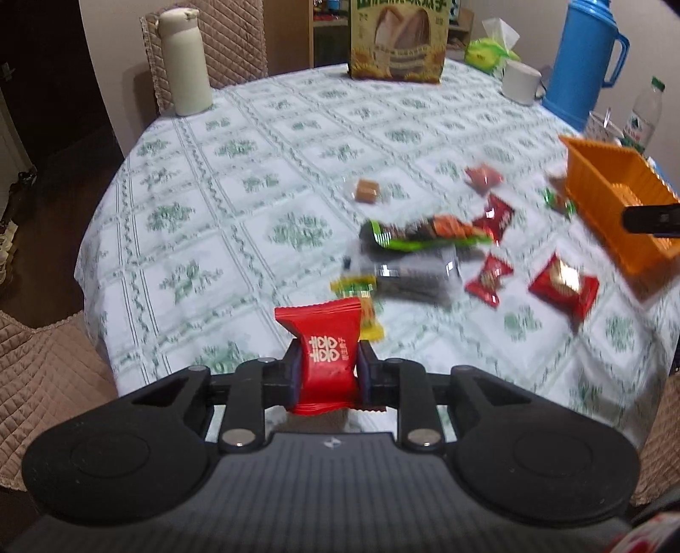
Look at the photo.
**For this image, determine the depth of the surface at (238, 336).**
21.2 centimeters.

**what is distance of the surface at (269, 152) to the camera**
35.7 centimeters.

**Please report the distance between the lens and the surface at (316, 126).**
39.6 centimeters.

**Would you say the surface at (254, 424) is behind the surface at (433, 254), depth-wise, from the camera's view? (yes/no)**
No.

**Say the depth of the surface at (529, 358).**
19.9 centimeters.

**depth from camera for the surface at (380, 363)**
10.9 centimeters.

**How far is the surface at (316, 126) away from the surface at (380, 363)?**
36.6 centimeters.

